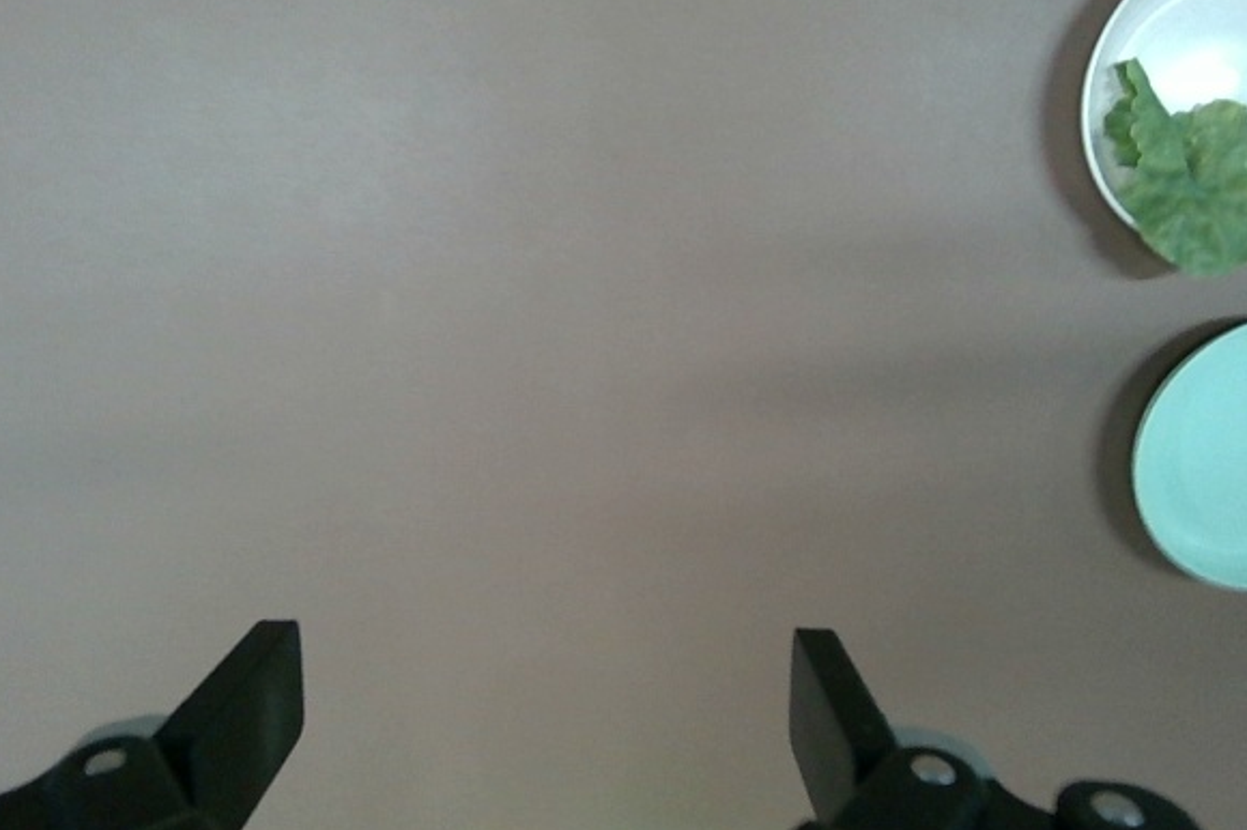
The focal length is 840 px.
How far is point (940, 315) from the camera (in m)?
0.573
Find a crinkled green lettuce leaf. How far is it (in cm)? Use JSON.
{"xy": [1198, 192], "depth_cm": 54.1}
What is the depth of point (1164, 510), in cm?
58.4
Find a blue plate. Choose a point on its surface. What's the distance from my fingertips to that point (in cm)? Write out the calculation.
Where the fingertips would meet: pixel (547, 668), depth ≈ 16.4 cm
Blue plate: pixel (1207, 452), depth ≈ 58.1 cm
Ahead = object depth - fingertip depth = 58.1 - 16.4 = 41.7 cm
Right of the fingertips ≈ 43.8 cm
Down from the fingertips ≈ 0.8 cm
Distance = sqrt(ahead^2 + right^2 + down^2) = sqrt(41.7^2 + 43.8^2 + 0.8^2) = 60.5 cm
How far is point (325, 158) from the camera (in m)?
0.551
